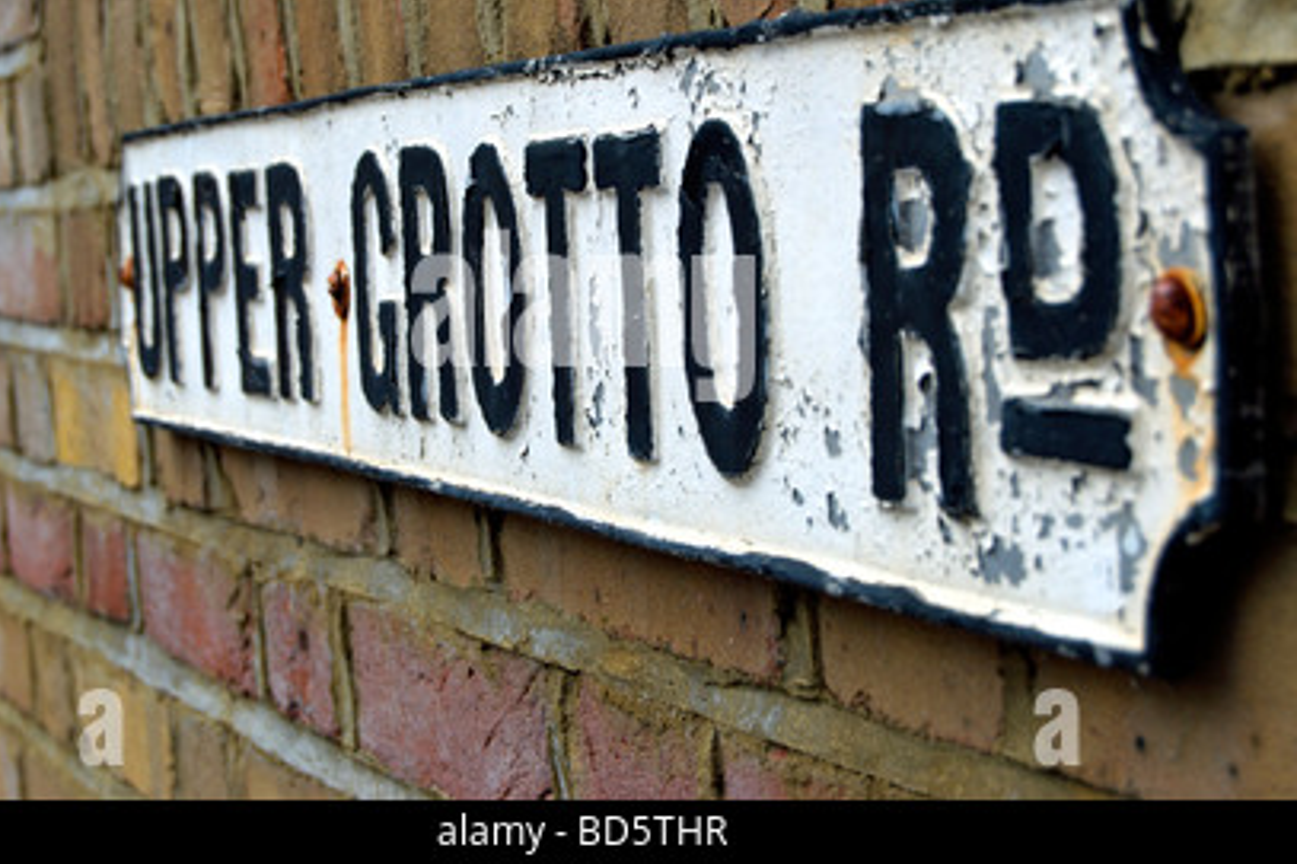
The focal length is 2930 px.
Of the pair the red brick at [645, 594] and the yellow brick at [97, 422], the one farther out is the yellow brick.
Measured point to point, the red brick at [645, 594] and the yellow brick at [97, 422] are 0.8 metres apart.
